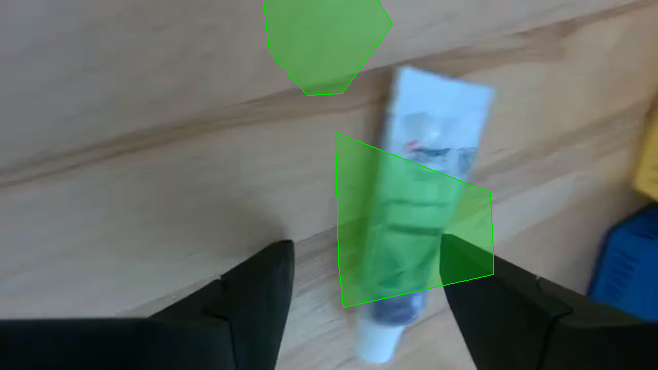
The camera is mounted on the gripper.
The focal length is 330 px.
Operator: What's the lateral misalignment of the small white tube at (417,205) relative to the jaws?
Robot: Right: 15 mm.
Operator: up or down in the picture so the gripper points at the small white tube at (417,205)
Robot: Up.
